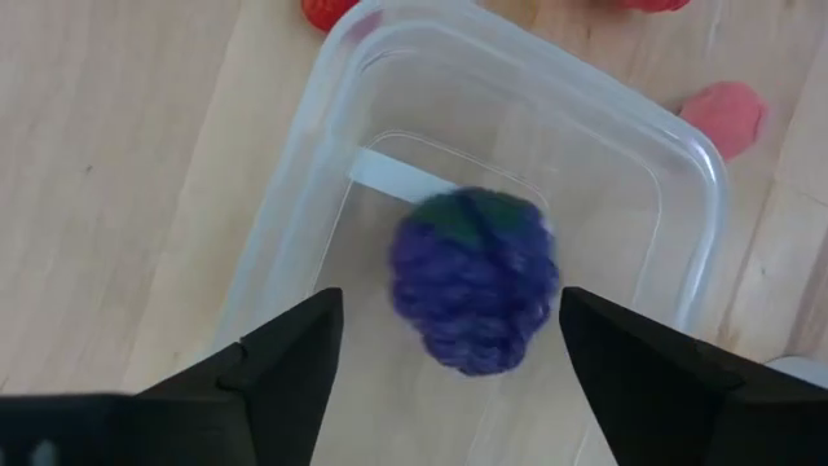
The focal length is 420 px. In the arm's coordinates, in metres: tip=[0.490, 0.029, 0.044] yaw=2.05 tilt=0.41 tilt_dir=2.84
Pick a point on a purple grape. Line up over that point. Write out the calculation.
Purple grape: at (472, 280)
Where the gripper would land: (441, 302)
Gap right in the picture ≈ 0.008 m
Gap up in the picture ≈ 0.007 m
Picture right, in the arm's axes = (cos(yaw), sin(yaw)) = (cos(2.05), sin(2.05)) = (-0.461, 0.887)
Picture up, in the arm's axes = (-sin(yaw), cos(yaw)) = (-0.887, -0.461)
Move = gap right * picture right + gap up * picture up = 0.008 * (-0.461, 0.887) + 0.007 * (-0.887, -0.461) = (-0.010, 0.004) m
Goal = tip + move = (0.490, 0.029) + (-0.010, 0.004) = (0.480, 0.033) m
Length of the move = sqrt((-0.010)^2 + 0.004^2) = 0.011 m
Lined up to begin with (within 0.02 m)? 0.011 < 0.02, so yes
